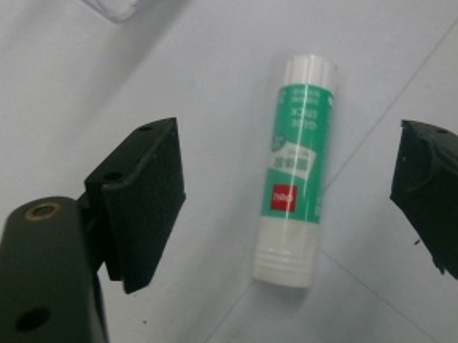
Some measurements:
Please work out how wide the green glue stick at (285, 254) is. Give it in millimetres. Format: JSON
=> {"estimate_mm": 22}
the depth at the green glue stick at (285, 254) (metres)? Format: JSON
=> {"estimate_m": 0.133}
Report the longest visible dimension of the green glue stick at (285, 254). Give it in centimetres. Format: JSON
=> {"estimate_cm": 9.4}
